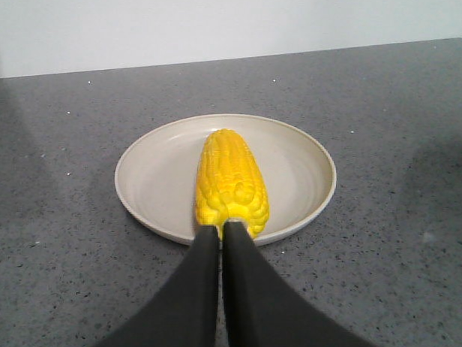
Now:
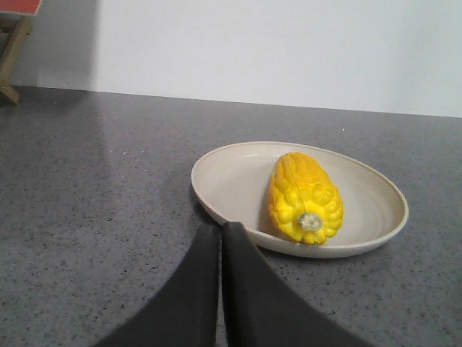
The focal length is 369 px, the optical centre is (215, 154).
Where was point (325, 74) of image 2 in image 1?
[249, 21]
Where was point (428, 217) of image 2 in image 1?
[358, 170]
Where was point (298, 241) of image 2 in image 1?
hidden
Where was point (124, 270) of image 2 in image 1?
[54, 307]
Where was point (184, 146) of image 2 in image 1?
[109, 132]
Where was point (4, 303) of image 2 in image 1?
out of view
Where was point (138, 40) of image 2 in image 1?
[37, 13]
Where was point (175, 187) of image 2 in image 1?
[102, 188]
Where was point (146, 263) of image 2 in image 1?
[77, 291]
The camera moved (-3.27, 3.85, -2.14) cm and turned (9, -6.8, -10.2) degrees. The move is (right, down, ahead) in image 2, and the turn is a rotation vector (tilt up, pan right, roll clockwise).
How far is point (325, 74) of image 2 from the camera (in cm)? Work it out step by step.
Same point in image 1: (249, 21)
Lens distortion: small
Without the rotation = (249, 21) rotated by (-9, 6.8, 10.2) degrees = (309, 93)
Shift in y = 93 − 74 = 19 px
Pixels from centre = 93 − 154 = -61 px
Depth = (focal length × move down − pixels from centre × move ahead) / shift = (369 × 3.85 − (-61) × (-2.14)) / 19 = (1420.65 − 130.54) / 19 = 1290.11 / 19 = 67.9 cm
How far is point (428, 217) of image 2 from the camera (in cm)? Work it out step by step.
Same point in image 1: (358, 170)
Lens distortion: small
Without the rotation = (358, 170) rotated by (-9, 6.8, 10.2) degrees = (404, 263)
Shift in y = 263 − 217 = 46 px
Pixels from centre = 263 − 154 = 109 px
Depth = (focal length × move down − pixels from centre × move ahead) / shift = (369 × 3.85 − 109 × (-2.14)) / 46 = (1420.65 − (-233.26)) / 46 = 1653.91 / 46 = 36.0 cm
